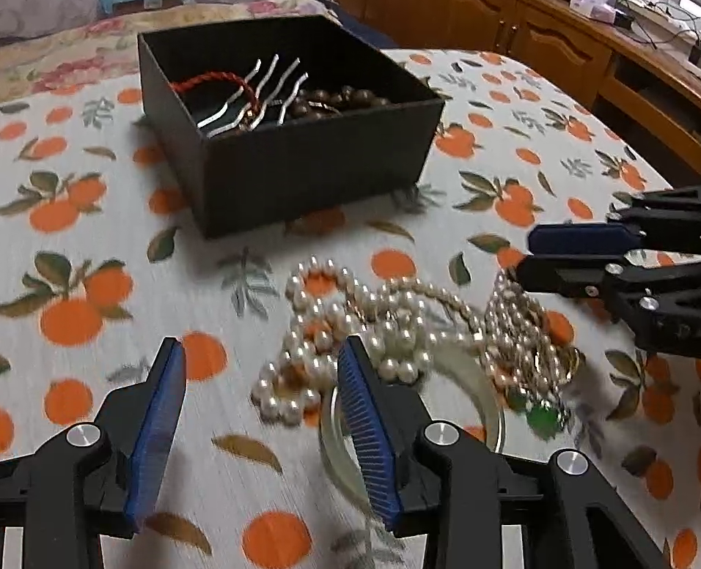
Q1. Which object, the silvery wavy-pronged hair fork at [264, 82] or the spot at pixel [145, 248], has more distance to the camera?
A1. The silvery wavy-pronged hair fork at [264, 82].

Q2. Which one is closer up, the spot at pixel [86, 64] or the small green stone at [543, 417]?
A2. The small green stone at [543, 417].

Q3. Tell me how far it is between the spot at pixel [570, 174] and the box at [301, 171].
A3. 0.225 m.

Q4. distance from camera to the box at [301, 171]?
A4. 0.195 m.

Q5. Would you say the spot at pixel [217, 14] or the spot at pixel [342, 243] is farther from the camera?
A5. The spot at pixel [217, 14].

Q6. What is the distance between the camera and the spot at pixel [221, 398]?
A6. 0.155 m.

